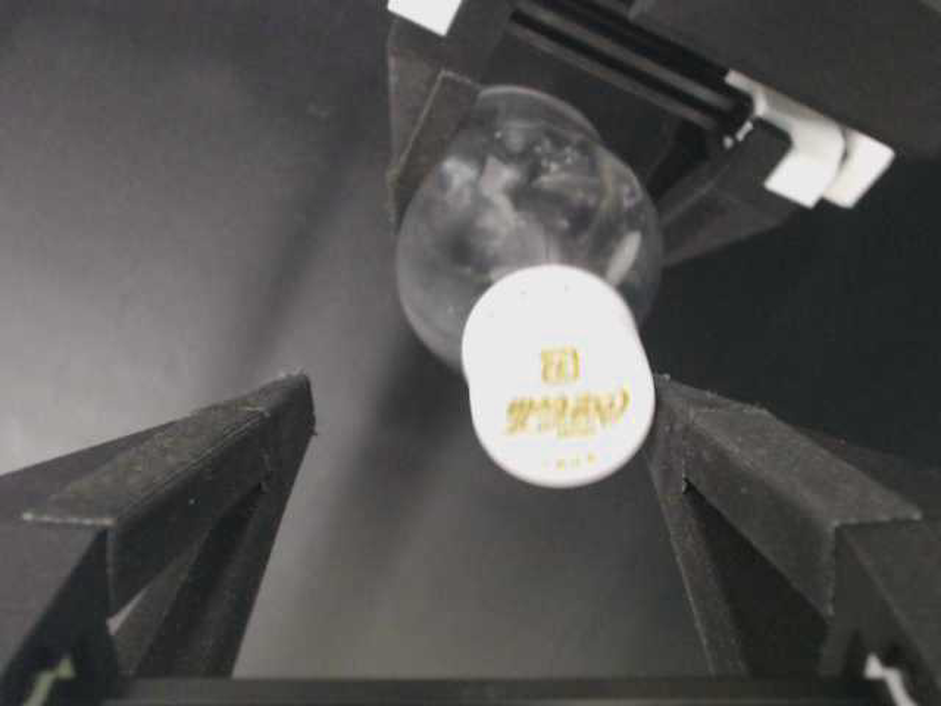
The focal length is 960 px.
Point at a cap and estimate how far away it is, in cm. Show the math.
Location: (556, 368)
Edges: (539, 267), (577, 484)
Size in the image = √((577 - 539)² + (484 - 267)²) = 220 px
True size ≈ 3.9 cm
Depth = focal length · true size / size in the image = 960 · 3.9 / 220 = 17.0 cm
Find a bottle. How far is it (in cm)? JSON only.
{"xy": [531, 250], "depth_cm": 20.1}
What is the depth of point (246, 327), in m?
0.354
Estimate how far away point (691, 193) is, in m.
0.254
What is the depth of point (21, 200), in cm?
33.9
